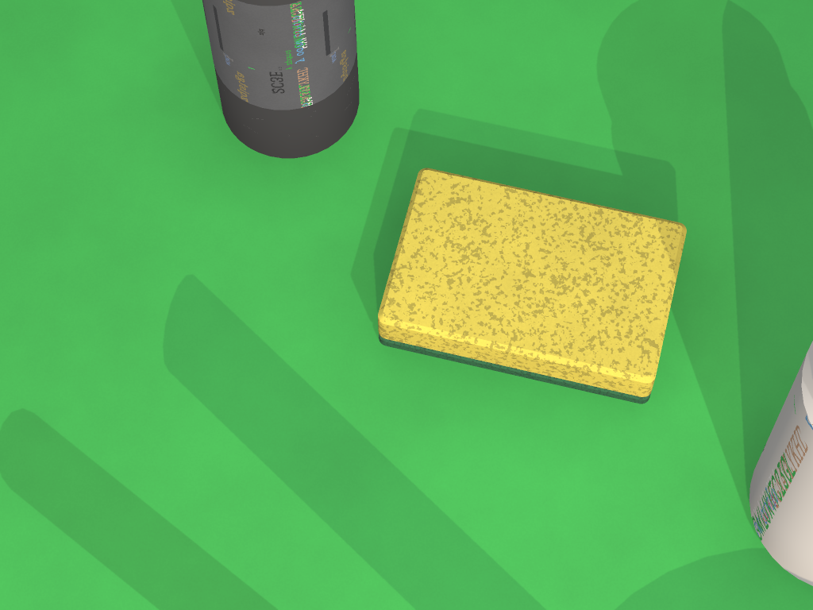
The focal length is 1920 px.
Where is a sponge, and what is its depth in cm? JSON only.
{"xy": [532, 285], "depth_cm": 76.8}
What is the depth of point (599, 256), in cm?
77.3
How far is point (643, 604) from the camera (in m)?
0.737
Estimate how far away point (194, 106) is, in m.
0.833
